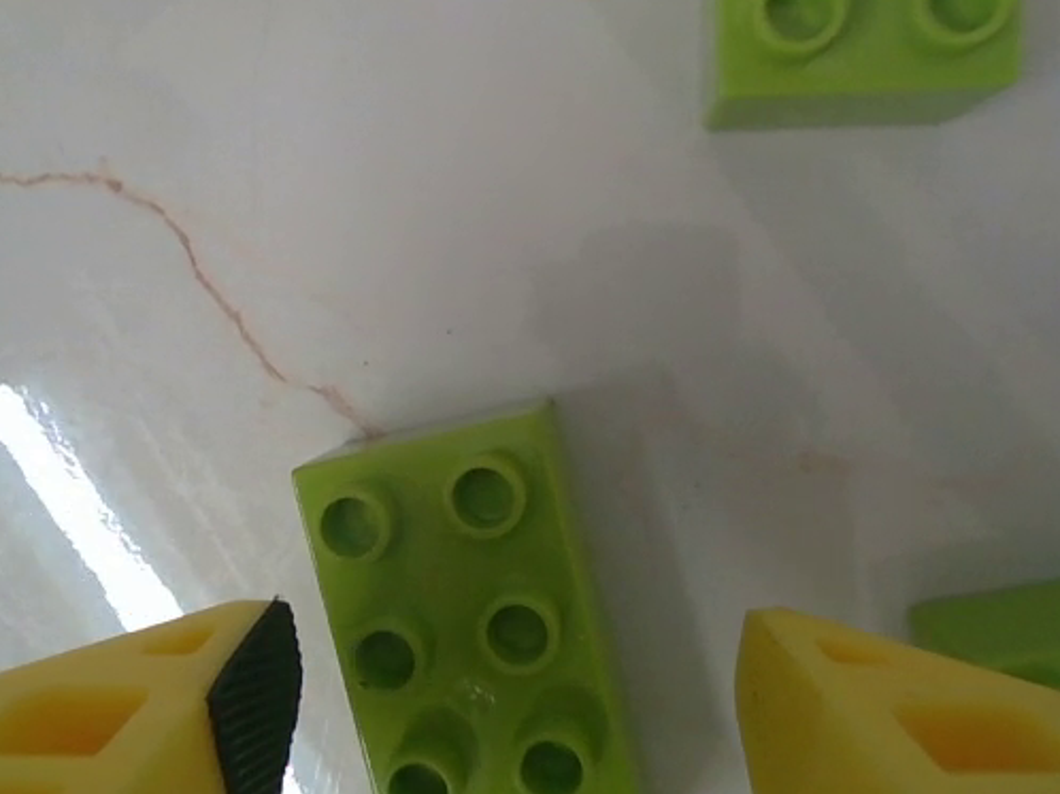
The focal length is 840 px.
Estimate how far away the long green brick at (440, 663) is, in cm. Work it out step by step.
Physical size: about 3.1 cm
Endpoints: (345, 686), (602, 625)
Size in pixels = sqrt((602 - 345)^2 + (686 - 625)^2) = 264 px
Depth = focal length * physical size / size in pixels = 840 * 3.1 / 264 = 9.9 cm
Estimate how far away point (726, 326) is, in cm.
11.0
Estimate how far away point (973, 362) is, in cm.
10.5
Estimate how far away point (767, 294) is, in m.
0.11
